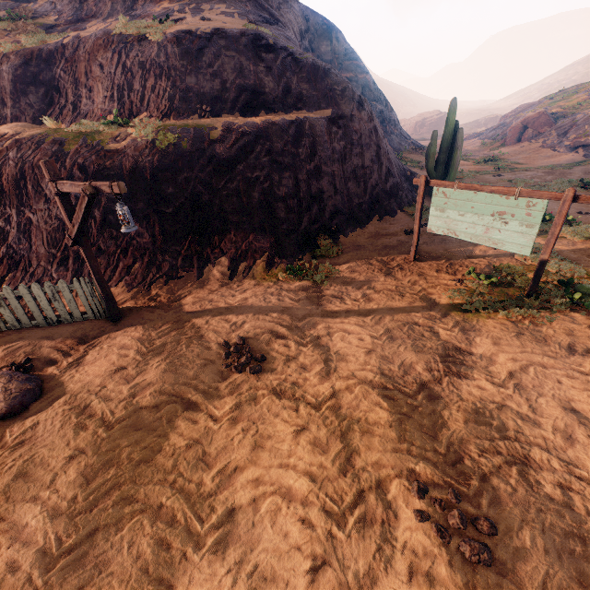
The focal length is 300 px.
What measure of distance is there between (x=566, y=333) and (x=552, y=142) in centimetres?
3010

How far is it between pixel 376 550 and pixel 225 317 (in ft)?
14.4

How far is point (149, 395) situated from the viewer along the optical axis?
4348mm

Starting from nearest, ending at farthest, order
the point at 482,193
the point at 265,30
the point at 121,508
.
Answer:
the point at 121,508 < the point at 482,193 < the point at 265,30

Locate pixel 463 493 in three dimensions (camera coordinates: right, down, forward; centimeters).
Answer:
(179, 212, 315)

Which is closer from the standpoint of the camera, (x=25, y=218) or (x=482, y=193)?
(x=482, y=193)

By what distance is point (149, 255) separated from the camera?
7559mm

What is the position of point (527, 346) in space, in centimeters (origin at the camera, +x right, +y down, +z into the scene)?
(404, 89, 512)

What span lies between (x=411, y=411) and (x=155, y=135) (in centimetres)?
946

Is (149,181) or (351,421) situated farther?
(149,181)

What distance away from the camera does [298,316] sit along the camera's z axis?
6148 mm

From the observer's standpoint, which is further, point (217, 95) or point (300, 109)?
point (300, 109)

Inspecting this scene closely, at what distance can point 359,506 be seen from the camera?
3.08 m

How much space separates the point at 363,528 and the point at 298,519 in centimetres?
65

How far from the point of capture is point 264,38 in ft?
39.7

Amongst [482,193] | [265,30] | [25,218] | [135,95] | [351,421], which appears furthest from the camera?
[265,30]

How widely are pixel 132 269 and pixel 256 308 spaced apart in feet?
11.8

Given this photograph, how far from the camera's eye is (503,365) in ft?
15.6

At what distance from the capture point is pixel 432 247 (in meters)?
9.10

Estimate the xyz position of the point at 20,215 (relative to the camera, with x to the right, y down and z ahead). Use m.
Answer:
(-7.04, -2.05, 7.57)

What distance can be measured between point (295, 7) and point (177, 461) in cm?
3061

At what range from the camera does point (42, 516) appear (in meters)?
3.14

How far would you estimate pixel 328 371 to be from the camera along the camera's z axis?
4812mm
